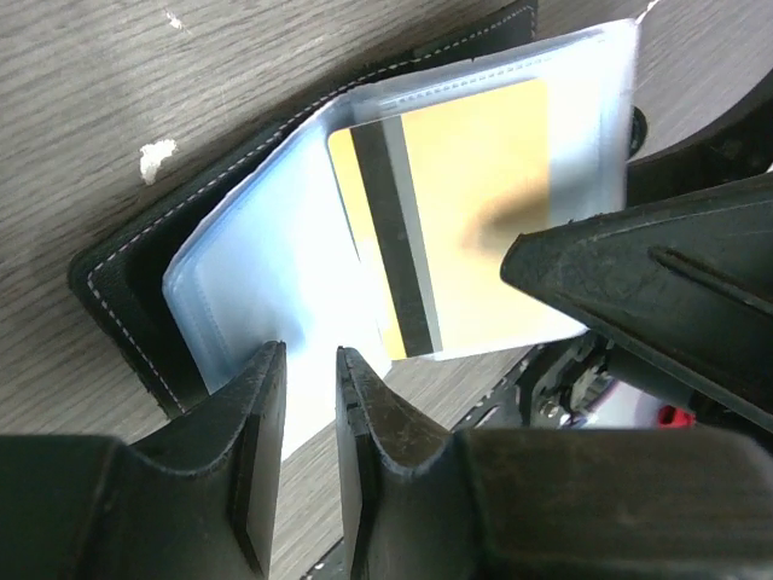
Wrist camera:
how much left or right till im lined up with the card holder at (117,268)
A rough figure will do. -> Left 4 cm
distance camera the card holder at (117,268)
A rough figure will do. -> Roughly 11 cm
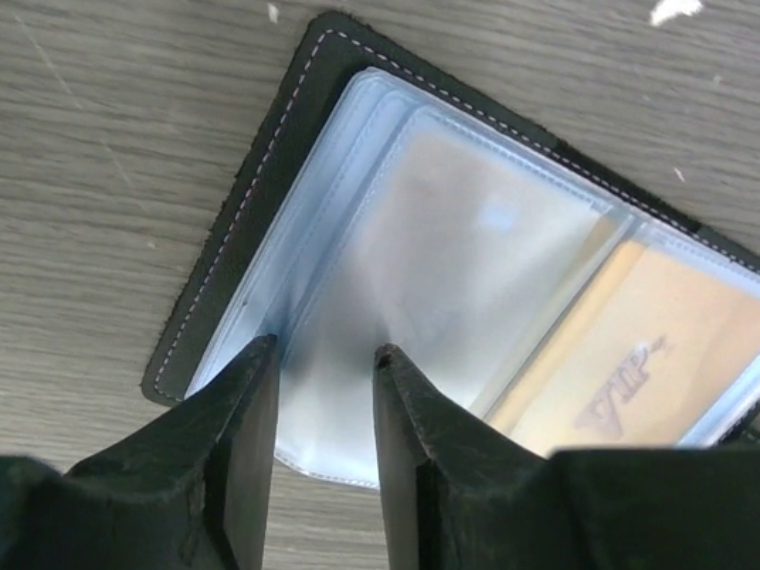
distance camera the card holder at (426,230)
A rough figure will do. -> Roughly 14 cm
